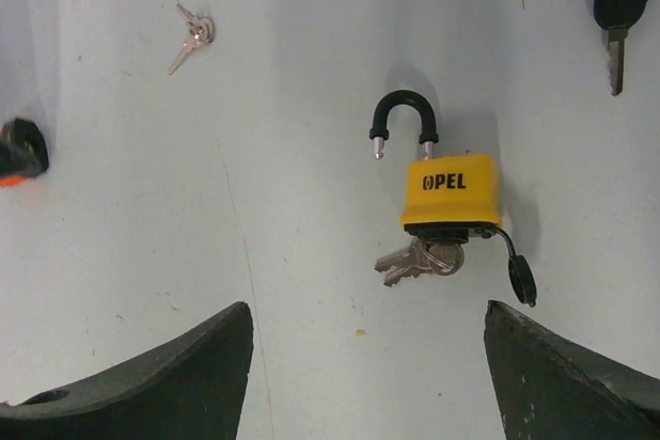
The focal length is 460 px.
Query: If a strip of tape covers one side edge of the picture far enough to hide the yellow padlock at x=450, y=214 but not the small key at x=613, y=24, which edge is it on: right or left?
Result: left
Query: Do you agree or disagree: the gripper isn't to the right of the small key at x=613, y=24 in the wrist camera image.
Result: agree
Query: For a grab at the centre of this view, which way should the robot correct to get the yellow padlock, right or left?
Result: right
